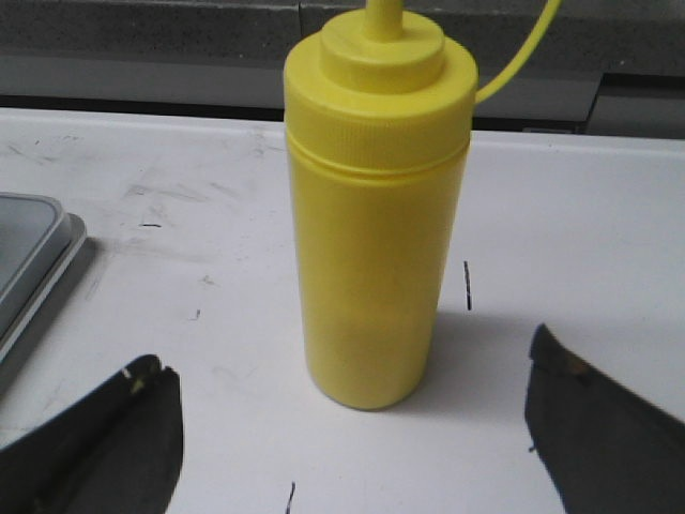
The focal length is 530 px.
Reaching the yellow bottle near (381, 88) means the fingers travel 0.9 centimetres to the right, 6.0 centimetres up and 5.8 centimetres forward.
